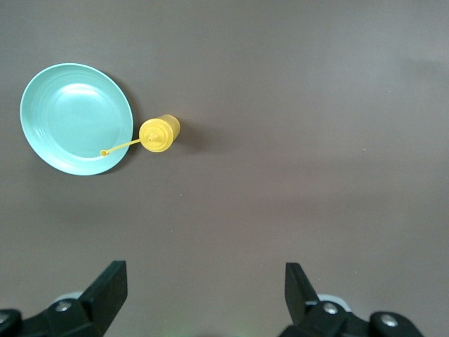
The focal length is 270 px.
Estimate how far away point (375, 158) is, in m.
0.549
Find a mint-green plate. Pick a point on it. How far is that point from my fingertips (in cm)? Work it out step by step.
Where the fingertips would meet: pixel (208, 268), depth ≈ 16.4 cm
Mint-green plate: pixel (75, 112), depth ≈ 49.9 cm
Ahead = object depth − fingertip depth = 49.9 − 16.4 = 33.5 cm
Right of the fingertips ≈ -26.9 cm
Down from the fingertips ≈ -16.6 cm
Total distance = √(ahead² + right² + down²) = √(33.5² + (-26.9)² + (-16.6)²) = 46.1 cm
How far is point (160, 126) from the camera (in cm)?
37.9
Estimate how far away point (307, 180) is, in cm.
55.5
